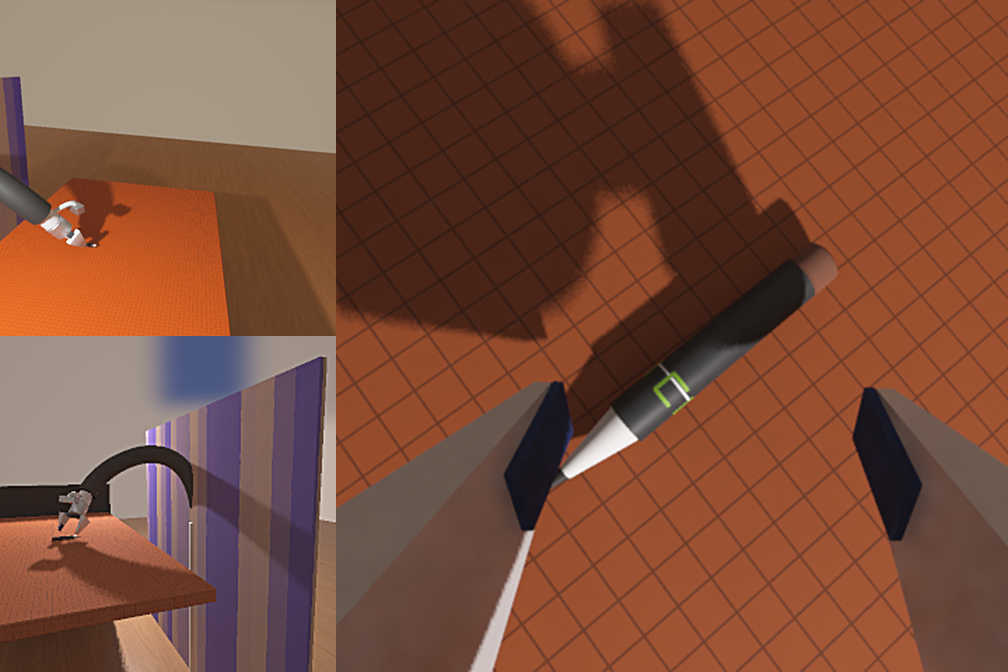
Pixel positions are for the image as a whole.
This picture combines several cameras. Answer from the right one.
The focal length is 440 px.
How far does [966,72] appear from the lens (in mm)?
145

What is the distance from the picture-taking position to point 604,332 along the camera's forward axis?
13.0cm

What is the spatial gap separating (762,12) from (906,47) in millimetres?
51

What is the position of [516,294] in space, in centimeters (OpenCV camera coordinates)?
(-4.5, -1.2, 13.2)

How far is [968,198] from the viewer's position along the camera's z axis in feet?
0.450

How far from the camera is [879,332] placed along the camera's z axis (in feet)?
0.426

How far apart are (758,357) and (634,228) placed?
0.054 meters

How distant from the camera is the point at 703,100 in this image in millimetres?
142

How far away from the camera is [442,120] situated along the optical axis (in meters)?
0.140

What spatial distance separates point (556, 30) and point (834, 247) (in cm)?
11.4

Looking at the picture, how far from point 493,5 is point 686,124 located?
0.242 feet

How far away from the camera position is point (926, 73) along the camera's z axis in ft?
0.474

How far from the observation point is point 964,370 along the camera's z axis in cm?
12.8

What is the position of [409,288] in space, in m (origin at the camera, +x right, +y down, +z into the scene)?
(-0.074, -0.013, 0.132)
